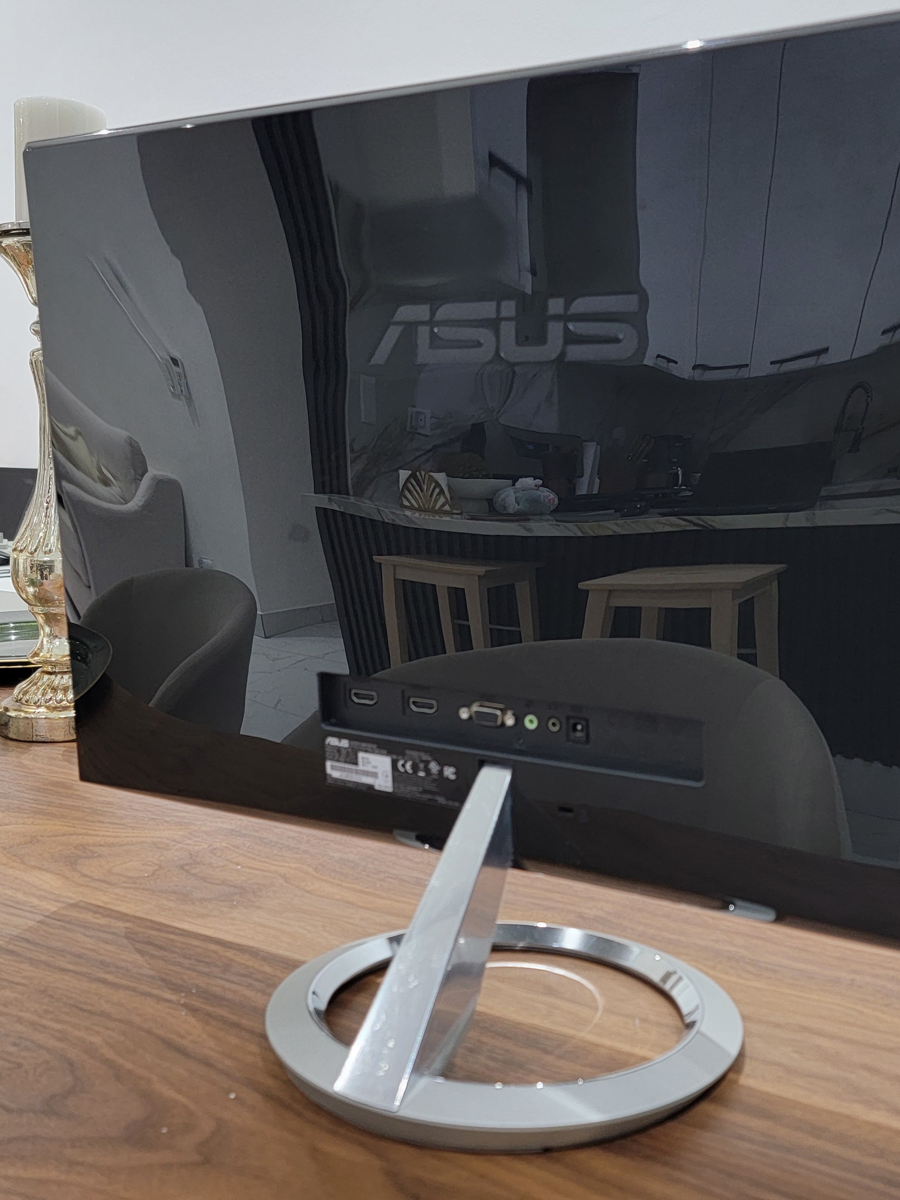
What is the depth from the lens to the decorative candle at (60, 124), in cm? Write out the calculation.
Edges: (27, 96), (27, 223)
Physical size across the view ≈ 11.6 cm
Size in the image = 223 − 96 = 127 px
Focal length ≈ 1240 px
Distance from the camera = focal length × physical size / size in the image = 1240 × 11.6 / 127 = 113.3 cm
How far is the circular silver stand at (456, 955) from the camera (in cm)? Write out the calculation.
Edges: (464, 800), (729, 1068)
Physical size across the view ≈ 17.8 cm
Size in the image = √((729 − 464)² + (1068 − 800)²) = 377 px
Distance from the camera = focal length × physical size / size in the image = 1240 × 17.8 / 377 = 58.5 cm
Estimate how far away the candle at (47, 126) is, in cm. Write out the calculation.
Edges: (26, 96), (26, 223)
Physical size across the view ≈ 11.6 cm
Size in the image = 223 − 96 = 127 px
Distance from the camera = focal length × physical size / size in the image = 1240 × 11.6 / 127 = 113.3 cm
